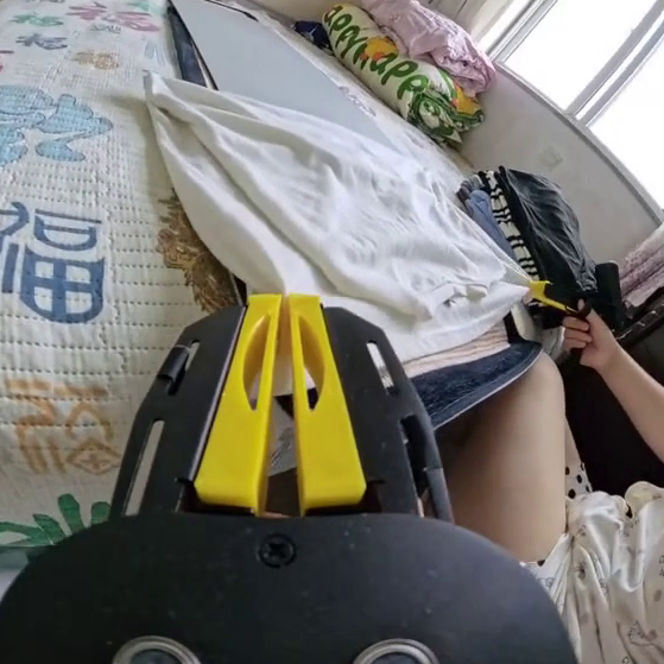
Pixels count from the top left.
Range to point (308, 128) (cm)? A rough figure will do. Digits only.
54

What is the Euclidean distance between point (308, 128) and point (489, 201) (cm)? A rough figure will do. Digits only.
78

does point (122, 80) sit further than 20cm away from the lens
Yes.

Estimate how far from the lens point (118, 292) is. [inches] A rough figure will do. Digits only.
9

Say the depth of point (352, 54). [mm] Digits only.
1825

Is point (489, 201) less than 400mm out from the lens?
No.

